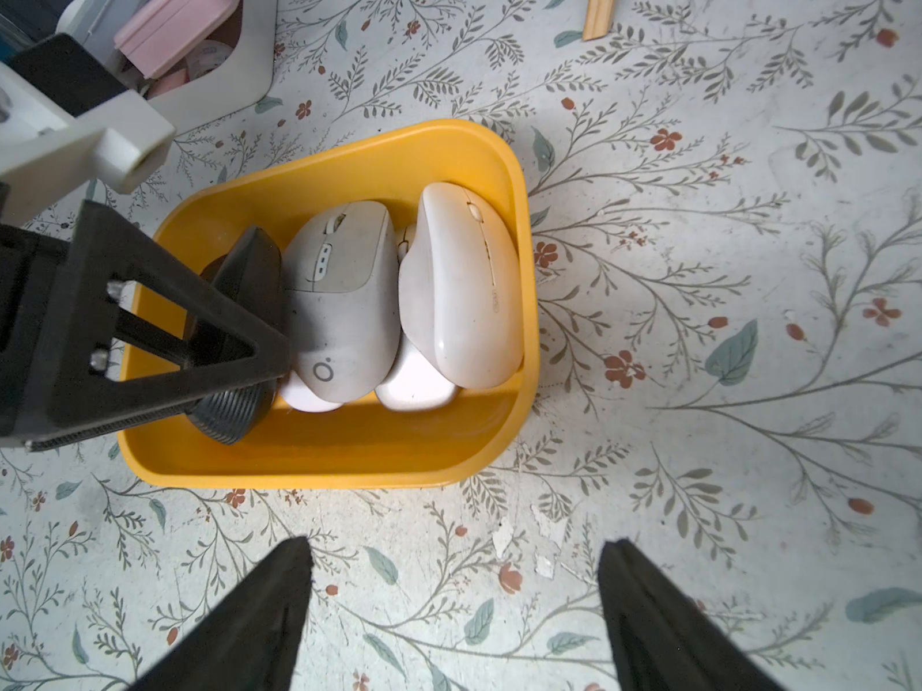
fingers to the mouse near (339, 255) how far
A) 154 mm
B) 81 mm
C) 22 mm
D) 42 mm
A
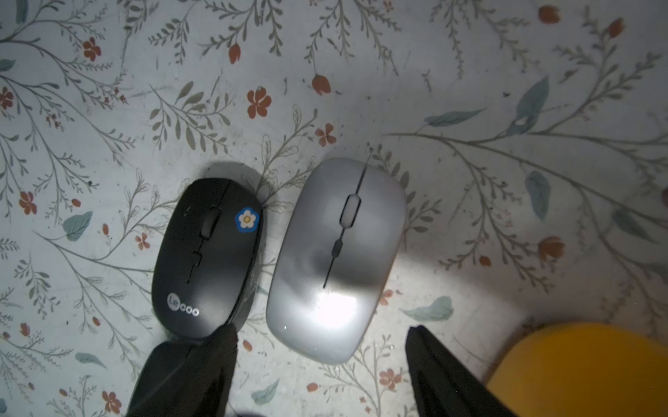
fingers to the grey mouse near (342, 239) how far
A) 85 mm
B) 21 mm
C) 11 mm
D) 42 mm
D
